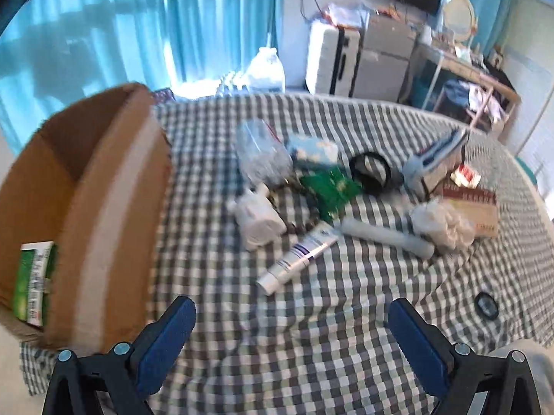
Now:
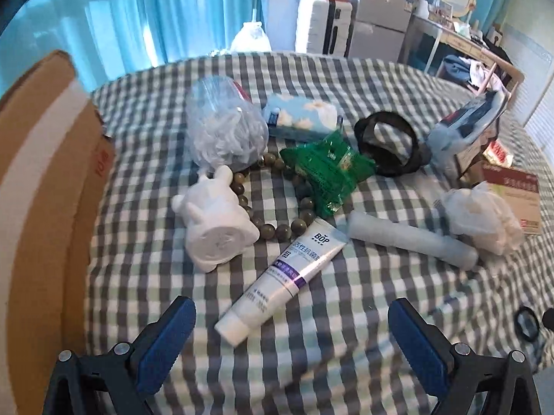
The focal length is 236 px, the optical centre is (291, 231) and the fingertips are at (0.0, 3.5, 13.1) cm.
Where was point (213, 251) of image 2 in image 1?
[258, 235]
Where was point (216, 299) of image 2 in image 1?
[256, 267]
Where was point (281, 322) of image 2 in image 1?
[297, 283]
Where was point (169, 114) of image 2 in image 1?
[215, 142]
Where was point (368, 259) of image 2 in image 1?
[353, 247]
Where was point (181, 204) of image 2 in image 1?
[235, 207]
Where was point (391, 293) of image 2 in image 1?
[369, 269]
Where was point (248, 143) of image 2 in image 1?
[279, 171]
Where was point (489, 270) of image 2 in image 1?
[446, 260]
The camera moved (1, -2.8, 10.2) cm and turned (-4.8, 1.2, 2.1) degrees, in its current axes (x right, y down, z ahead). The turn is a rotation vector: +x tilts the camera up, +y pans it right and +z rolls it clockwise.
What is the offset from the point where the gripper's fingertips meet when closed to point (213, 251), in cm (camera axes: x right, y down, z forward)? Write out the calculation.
Same point in image 1: (258, 235)
Lens distortion: small
With the camera's turn undone = (258, 235) rotated by (4.8, -1.2, -2.1) degrees = (253, 216)
Shift in x = 253 − 213 = 40 px
Pixels from centre = 253 − 291 = -38 px
Depth = (focal length × move right − pixels from centre × move ahead) / shift = (236 × 1 − (-38) × 10.2) / 40 = (236 − (-387.6)) / 40 = 623.6 / 40 = 15.6 cm
Right of the camera ≈ -5.4 cm
Down from the camera ≈ 1.4 cm
Offset = (right, down, depth) − fingertips = (-5.4, 1.4, 15.6) − (0.0, 3.5, 13.1) = (-5.4, -2.1, 2.5) cm
Would closing now pinch that exact spot? no
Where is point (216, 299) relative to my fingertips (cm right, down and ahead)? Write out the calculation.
Same point in image 1: (256, 267)
Lens distortion: small
With the camera's turn undone = (256, 267) rotated by (4.8, -1.2, -2.1) degrees = (252, 248)
Shift in y = 248 − 299 = -51 px
Pixels from centre = 248 − 231 = 17 px
Depth = (focal length × move down − pixels from centre × move ahead) / shift = (236 × (-2.8) − 17 × 10.2) / (-51) = (-660.8 − 173.4) / (-51) = -834.2 / (-51) = 16.4 cm
Right of the camera ≈ -5.6 cm
Down from the camera ≈ 5.0 cm
Offset = (right, down, depth) − fingertips = (-5.6, 5.0, 16.4) − (0.0, 3.5, 13.1) = (-5.6, 1.5, 3.3) cm
Would closing now pinch that exact spot? no
